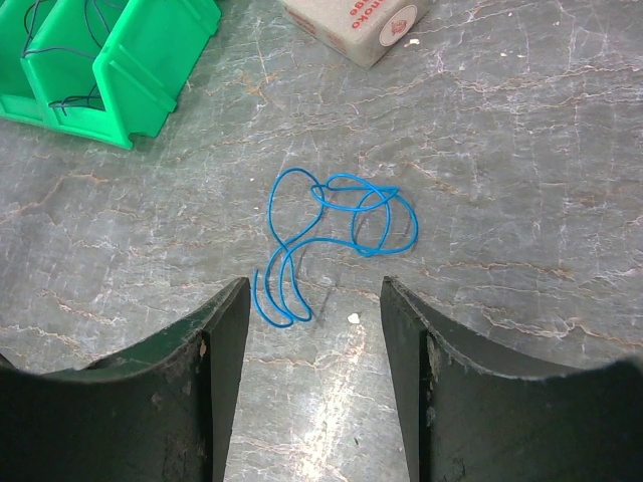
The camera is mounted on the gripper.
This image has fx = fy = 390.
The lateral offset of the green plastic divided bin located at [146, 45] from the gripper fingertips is 5.5 in left.
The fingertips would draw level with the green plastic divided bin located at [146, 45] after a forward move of 10.1 in.
